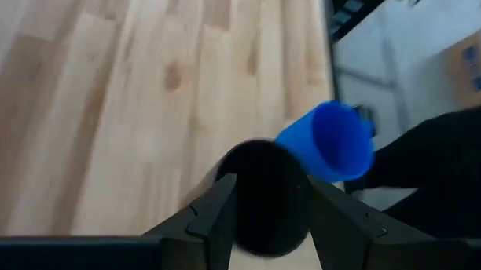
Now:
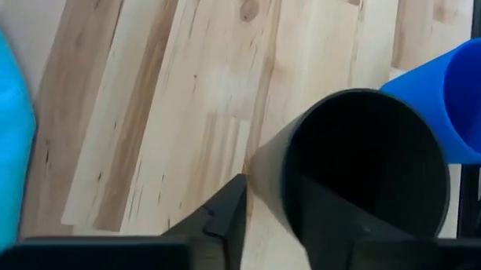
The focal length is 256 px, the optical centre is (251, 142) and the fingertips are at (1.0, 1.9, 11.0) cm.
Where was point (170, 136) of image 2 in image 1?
[109, 187]
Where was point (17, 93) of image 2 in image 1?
out of view
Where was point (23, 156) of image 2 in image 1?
out of view
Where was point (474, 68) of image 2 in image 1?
[330, 119]
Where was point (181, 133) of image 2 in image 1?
[121, 184]
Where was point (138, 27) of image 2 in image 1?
[74, 96]
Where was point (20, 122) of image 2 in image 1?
out of view
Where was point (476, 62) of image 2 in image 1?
[331, 118]
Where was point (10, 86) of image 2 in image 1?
out of view
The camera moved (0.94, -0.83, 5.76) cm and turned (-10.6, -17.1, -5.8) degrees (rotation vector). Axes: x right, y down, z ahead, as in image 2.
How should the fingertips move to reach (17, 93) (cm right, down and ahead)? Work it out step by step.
Match in image 1: out of view, so can't triangulate
Depth by eye ≈ 18.6 cm
Right of the camera ≈ -17.3 cm
Down from the camera ≈ -3.6 cm
From the fingertips = (right, down, depth) - fingertips = (-17.3, -3.6, 18.6) - (1.0, 1.9, 11.0) = (-18.3, -5.5, 7.6) cm
Between the fingers? no
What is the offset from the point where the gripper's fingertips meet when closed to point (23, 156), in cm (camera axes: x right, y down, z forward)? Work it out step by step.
Match in image 1: out of view, so can't triangulate
Depth by eye ≈ 18.4 cm
Right of the camera ≈ -16.7 cm
Down from the camera ≈ 1.0 cm
From the fingertips = (right, down, depth) - fingertips = (-16.7, 1.0, 18.4) - (1.0, 1.9, 11.0) = (-17.7, -0.9, 7.4) cm
Between the fingers? no
